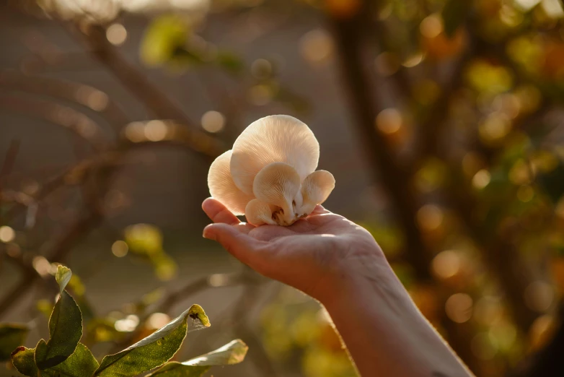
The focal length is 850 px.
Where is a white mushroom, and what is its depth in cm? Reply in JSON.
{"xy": [271, 172], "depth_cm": 73.4}
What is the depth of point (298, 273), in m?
0.669
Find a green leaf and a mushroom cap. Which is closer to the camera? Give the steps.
Green leaf: at (153, 347), depth: about 57.0 cm
Mushroom cap: at (273, 149), depth: about 75.0 cm
Compare the depths: 57.0 < 75.0
Closer to the camera: green leaf
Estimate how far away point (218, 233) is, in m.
0.689
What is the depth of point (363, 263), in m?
0.679
